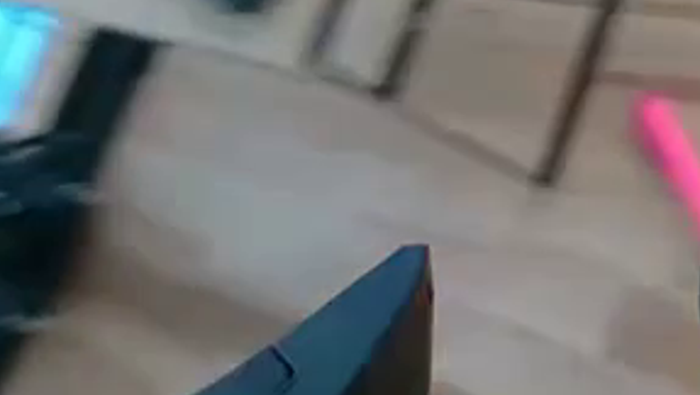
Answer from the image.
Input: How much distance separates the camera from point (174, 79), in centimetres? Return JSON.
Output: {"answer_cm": 67.2}
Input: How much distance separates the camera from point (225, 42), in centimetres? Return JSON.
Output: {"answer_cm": 38.4}
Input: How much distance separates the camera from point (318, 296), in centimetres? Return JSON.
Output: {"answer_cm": 50.7}
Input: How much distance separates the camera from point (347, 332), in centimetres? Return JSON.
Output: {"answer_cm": 7.9}
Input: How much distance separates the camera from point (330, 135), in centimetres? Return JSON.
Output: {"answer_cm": 53.9}
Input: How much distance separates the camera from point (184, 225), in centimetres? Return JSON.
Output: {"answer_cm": 61.0}
